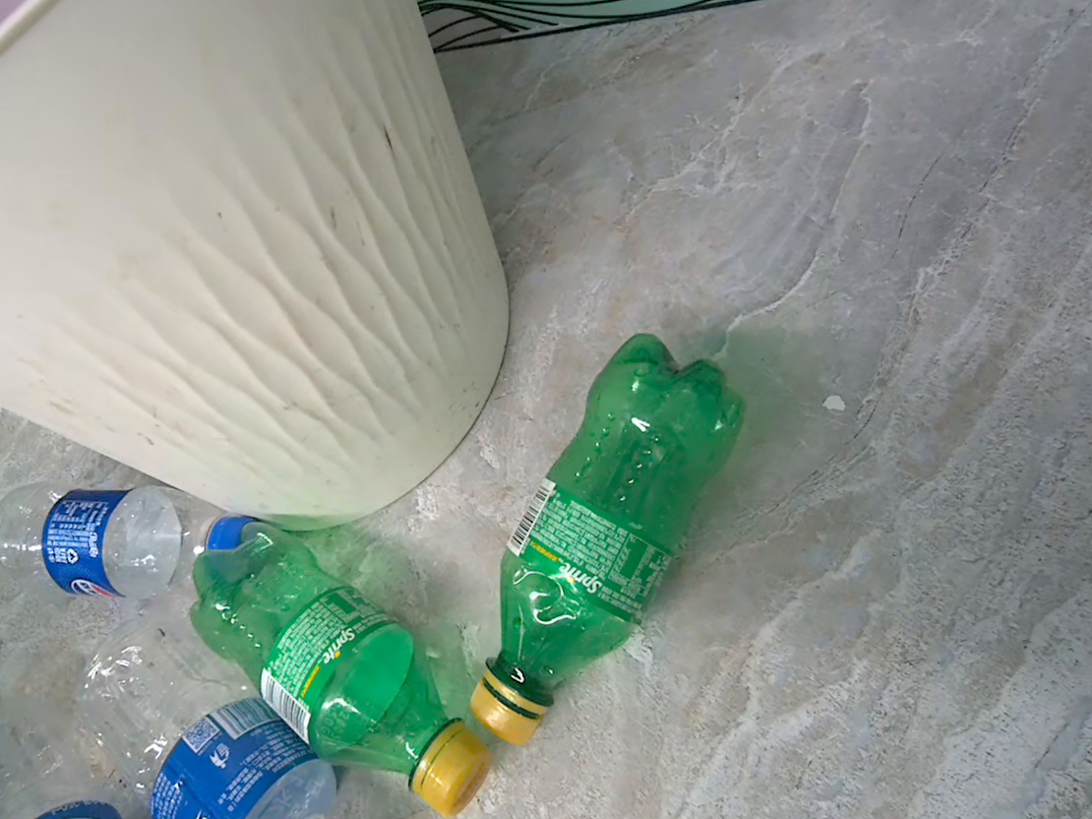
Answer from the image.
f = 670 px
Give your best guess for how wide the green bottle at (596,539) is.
approximately 2 inches
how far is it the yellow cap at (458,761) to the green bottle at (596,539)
approximately 4 inches
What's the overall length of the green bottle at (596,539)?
approximately 6 inches
